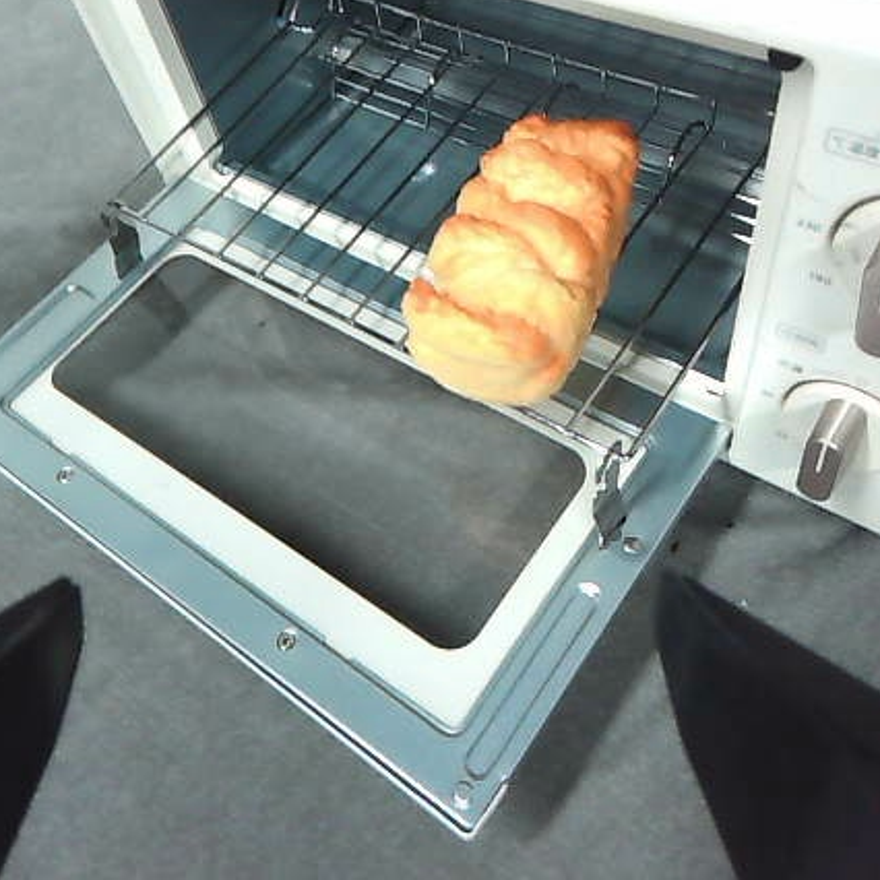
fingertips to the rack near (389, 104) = 1.2 cm right, 3.0 cm up, 41.0 cm forward.
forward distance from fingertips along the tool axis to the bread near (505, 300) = 17.1 cm.
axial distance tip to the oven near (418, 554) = 22.1 cm.
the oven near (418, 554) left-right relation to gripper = Right.
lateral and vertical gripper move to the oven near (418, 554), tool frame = 2.0 cm right, 13.0 cm down.
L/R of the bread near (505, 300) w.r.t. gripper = Right.
